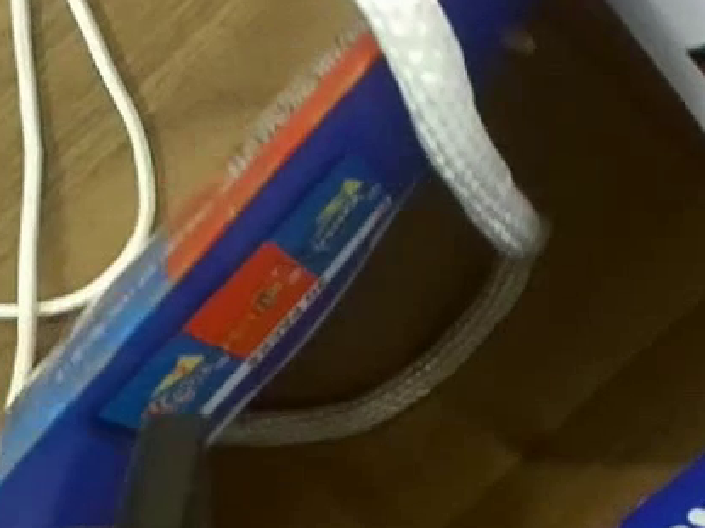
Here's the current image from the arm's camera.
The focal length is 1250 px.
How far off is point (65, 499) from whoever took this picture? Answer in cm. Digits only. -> 28
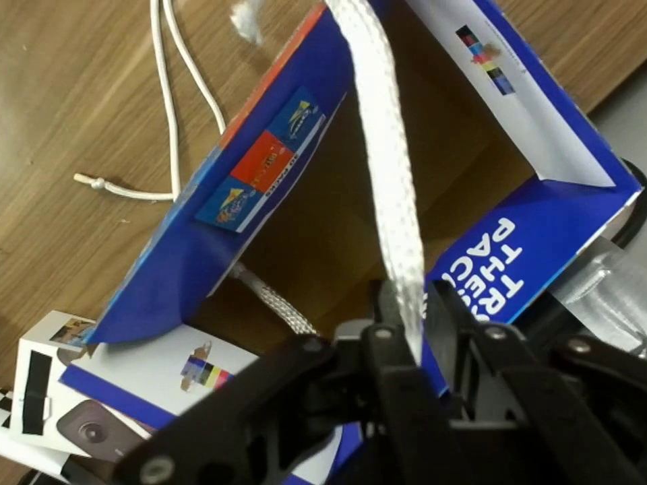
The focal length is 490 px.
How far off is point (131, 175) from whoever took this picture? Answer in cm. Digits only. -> 44
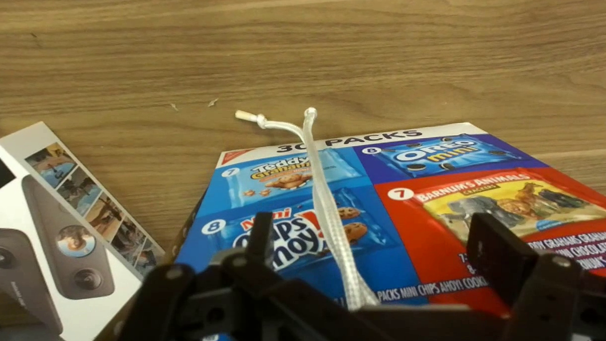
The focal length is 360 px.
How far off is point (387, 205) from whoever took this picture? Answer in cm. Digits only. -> 21
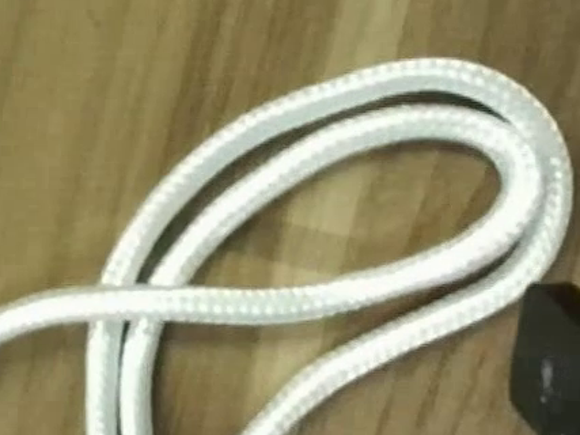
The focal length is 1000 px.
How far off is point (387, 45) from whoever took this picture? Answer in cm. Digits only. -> 19
